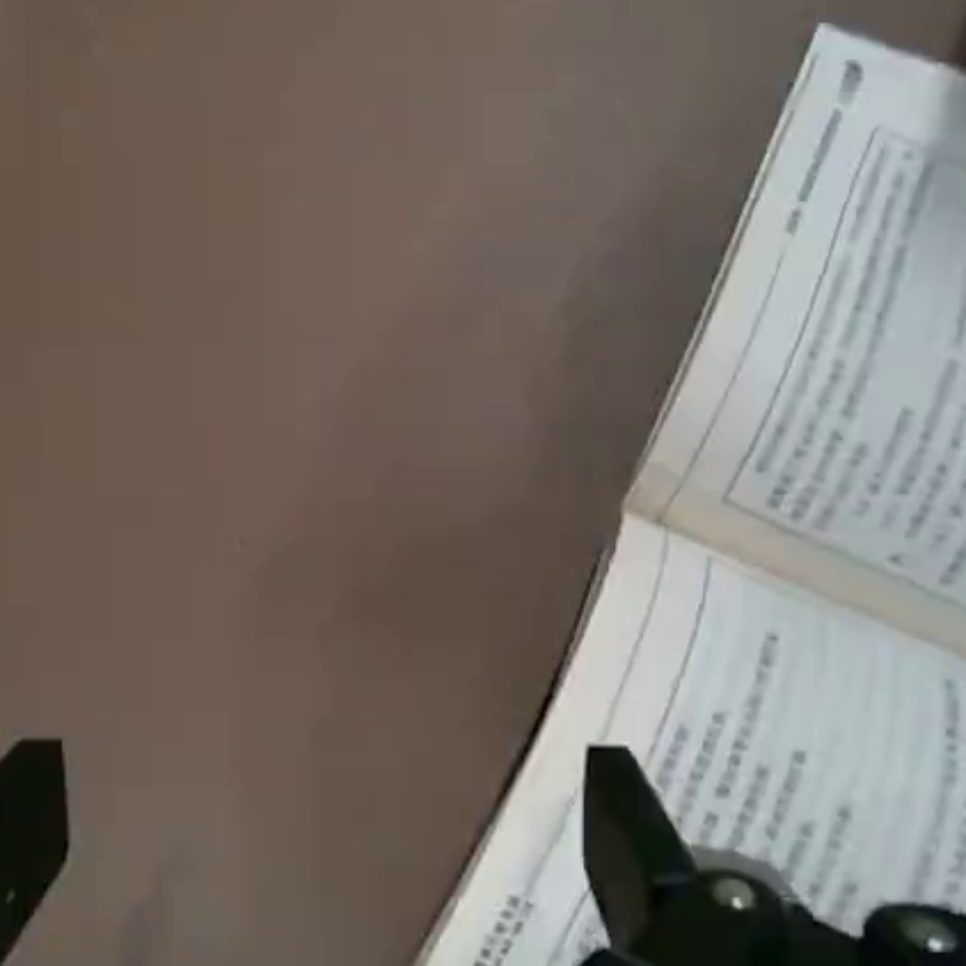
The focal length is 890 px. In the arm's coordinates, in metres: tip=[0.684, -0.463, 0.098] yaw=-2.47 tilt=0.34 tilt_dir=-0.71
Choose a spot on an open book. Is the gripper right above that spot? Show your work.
Open book: at (877, 575)
Spot straight below the gripper: (377, 718)
Offset right in the image ≈ 0.135 m
Offset up in the image ≈ 0.038 m
Image right, in the arm's axes = (cos(yaw), sin(yaw)) = (cos(-2.47), sin(-2.47)) = (-0.783, -0.622)
Image up, in the arm's axes = (-sin(yaw), cos(yaw)) = (0.622, -0.783)
Move = offset right × image right + offset up × image up = 0.135 × (-0.783, -0.622) + 0.038 × (0.622, -0.783) = (-0.082, -0.114) m
Target = tip + move = (0.684, -0.463) + (-0.082, -0.114) = (0.602, -0.577) m
Distance to move = √((-0.082)² + (-0.114)²) = 0.140 m
Lined up (within 0.02 m)? 0.140 ≥ 0.02, so no
